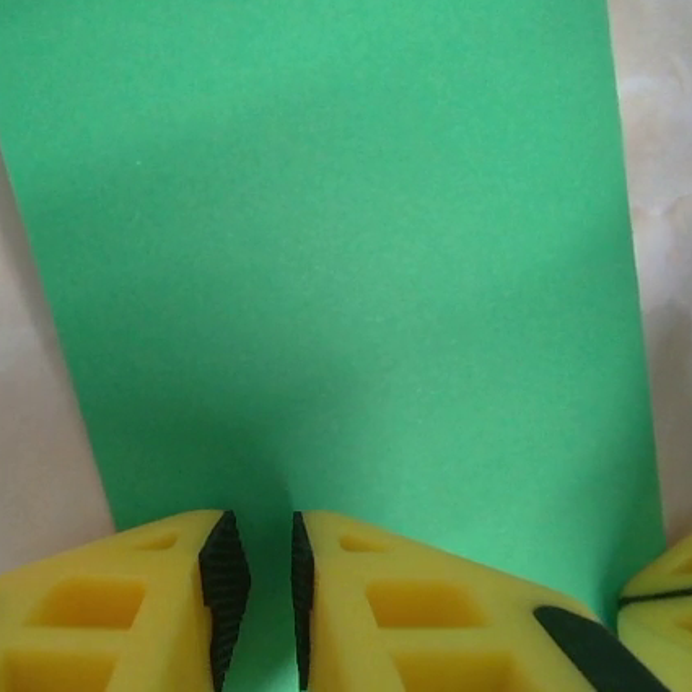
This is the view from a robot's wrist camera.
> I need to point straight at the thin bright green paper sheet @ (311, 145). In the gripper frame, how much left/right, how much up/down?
0.8 cm right, 5.2 cm up
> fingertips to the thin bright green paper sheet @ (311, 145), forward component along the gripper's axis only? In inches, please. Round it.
1 inch
